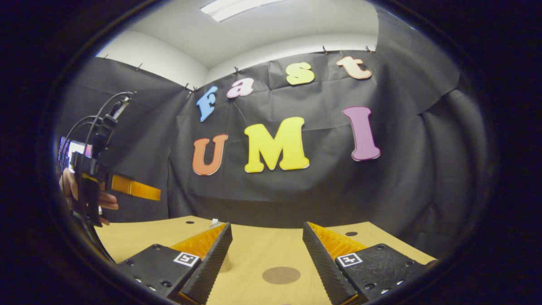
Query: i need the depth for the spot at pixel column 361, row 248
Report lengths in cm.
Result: 6.8 cm
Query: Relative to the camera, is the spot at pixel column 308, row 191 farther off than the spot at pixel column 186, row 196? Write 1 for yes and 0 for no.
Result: 0
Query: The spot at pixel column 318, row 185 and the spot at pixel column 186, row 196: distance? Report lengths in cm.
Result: 93.5 cm
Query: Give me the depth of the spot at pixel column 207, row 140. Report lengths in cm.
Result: 99.4 cm
